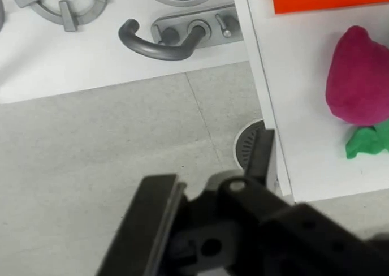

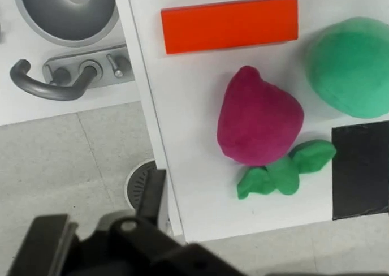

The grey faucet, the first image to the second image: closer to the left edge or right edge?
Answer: left edge
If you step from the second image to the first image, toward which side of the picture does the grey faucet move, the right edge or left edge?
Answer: right edge
